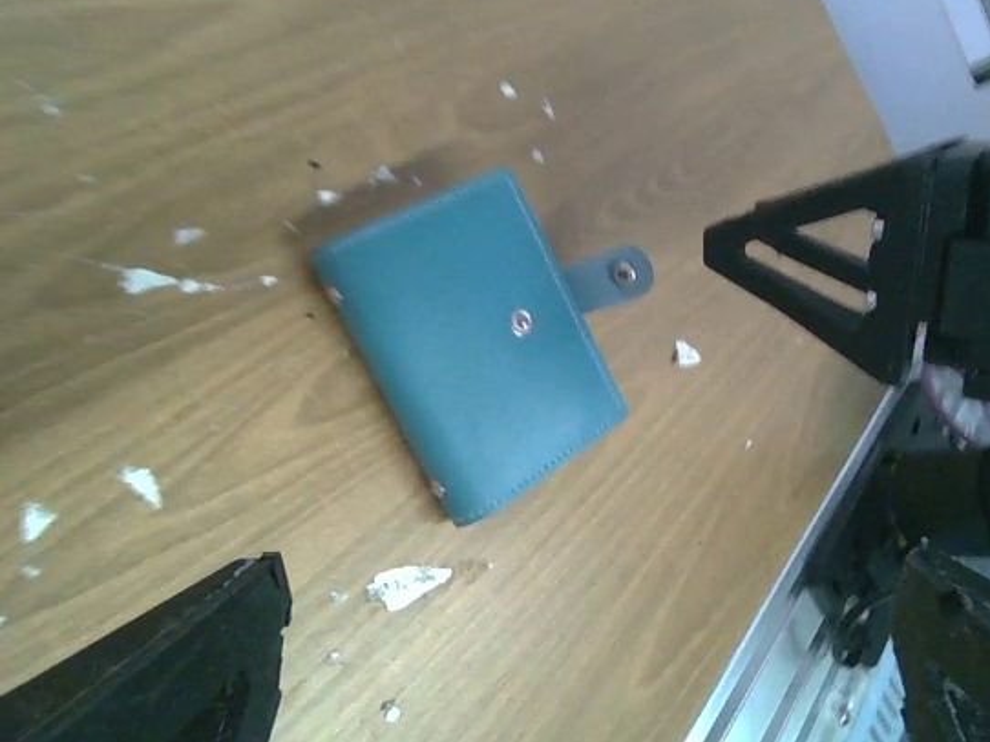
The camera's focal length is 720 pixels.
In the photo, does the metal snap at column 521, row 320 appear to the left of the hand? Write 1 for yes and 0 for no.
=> 1
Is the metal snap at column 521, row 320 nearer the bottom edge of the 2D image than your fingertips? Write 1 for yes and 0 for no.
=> 0.
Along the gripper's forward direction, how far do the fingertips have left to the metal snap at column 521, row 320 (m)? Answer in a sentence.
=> The axial distance from the jaws to the metal snap at column 521, row 320 is 0.163 m.
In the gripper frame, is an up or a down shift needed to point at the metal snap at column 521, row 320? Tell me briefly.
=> Move the gripper down.
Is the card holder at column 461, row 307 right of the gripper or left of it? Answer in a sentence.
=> The lateral correction needed for the card holder at column 461, row 307 is to the left.
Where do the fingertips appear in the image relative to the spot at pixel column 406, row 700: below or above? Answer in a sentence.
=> In the image, the fingertips are above the spot at pixel column 406, row 700.
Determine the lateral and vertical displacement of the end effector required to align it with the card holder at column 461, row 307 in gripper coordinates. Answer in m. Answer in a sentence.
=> Move the gripper 0.042 m to the left and 0.024 m down.
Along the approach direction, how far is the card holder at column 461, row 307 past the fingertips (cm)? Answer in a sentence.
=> Depth-wise, along the approach, the card holder at column 461, row 307 lies in front of the fingers by 15.7 cm.
